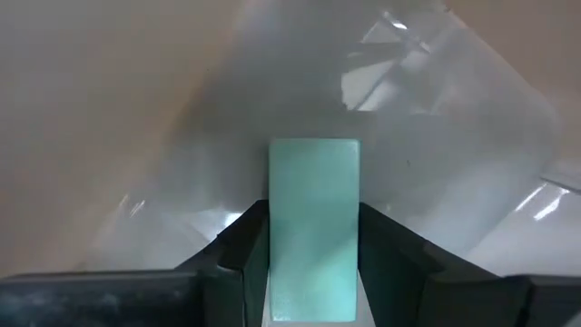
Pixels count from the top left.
* **lateral move to align with the cyan block @ (x=313, y=218):** 3 mm left
